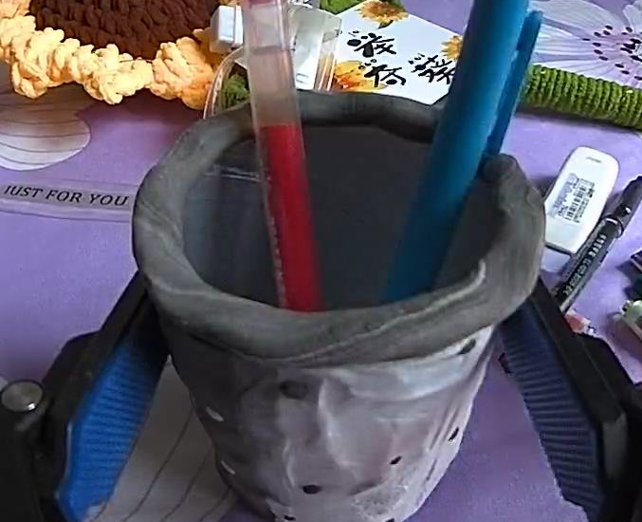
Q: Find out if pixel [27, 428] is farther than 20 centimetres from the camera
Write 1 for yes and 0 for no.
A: 0
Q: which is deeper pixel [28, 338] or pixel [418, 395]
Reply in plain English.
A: Of pixel [28, 338] and pixel [418, 395], the more distant from the viewpoint is pixel [28, 338].
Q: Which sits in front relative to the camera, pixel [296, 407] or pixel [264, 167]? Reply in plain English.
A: Between pixel [296, 407] and pixel [264, 167], the lens is nearest to pixel [296, 407].
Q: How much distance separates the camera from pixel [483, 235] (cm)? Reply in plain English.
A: Pixel [483, 235] appears at a camera distance of 10.0 centimetres.
